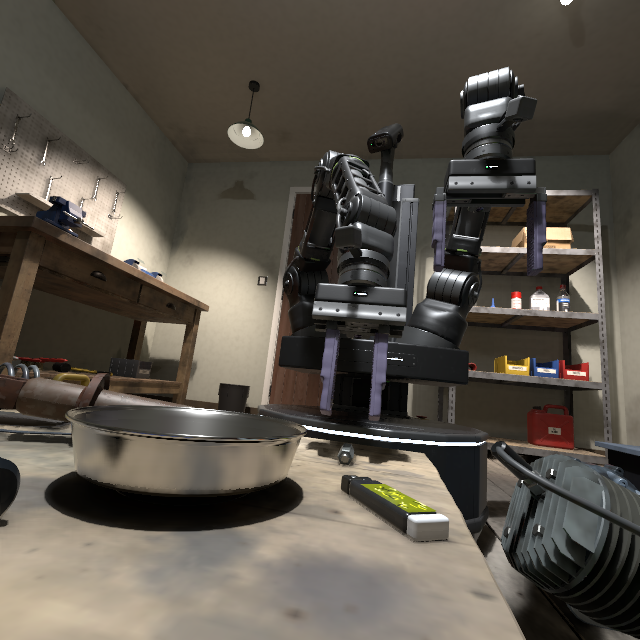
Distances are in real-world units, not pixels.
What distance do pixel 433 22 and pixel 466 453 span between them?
2.35 meters

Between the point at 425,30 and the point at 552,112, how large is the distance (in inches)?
45.51

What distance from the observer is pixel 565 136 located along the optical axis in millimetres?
2676

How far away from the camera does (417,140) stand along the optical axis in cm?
288.2

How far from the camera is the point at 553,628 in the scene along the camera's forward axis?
51.6cm

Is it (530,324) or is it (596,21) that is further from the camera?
(530,324)

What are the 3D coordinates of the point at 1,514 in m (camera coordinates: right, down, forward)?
(-0.133, 0.081, 0.145)

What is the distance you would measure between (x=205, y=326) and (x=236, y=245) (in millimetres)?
799

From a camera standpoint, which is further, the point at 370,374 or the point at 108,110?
the point at 108,110

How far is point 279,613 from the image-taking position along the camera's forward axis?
11.0 cm

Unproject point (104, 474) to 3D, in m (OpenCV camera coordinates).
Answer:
(-0.107, 0.077, 0.172)

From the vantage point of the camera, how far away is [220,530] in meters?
0.17

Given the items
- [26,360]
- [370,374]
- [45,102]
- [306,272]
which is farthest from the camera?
[45,102]

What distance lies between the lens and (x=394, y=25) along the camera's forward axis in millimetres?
2008

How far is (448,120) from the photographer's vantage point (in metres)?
2.64

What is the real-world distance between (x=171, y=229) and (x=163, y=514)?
3.56 meters

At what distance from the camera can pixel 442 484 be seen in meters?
0.30

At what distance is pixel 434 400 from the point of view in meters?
2.65

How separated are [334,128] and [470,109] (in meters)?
2.67

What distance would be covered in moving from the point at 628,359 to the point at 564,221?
1113 mm

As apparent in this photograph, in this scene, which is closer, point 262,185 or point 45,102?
point 45,102

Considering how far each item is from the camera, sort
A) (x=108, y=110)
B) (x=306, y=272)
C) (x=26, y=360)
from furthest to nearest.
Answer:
(x=108, y=110) > (x=26, y=360) > (x=306, y=272)

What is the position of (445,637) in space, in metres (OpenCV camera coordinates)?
(0.039, 0.097, 0.107)
